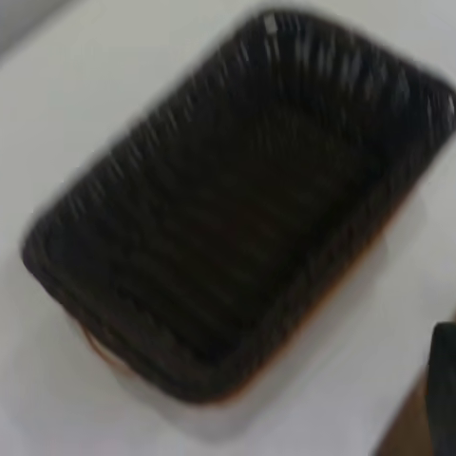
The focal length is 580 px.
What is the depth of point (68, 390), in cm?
47.7
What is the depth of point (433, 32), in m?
0.62
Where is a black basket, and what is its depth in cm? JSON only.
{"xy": [196, 244], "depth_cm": 50.5}
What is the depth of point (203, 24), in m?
0.65
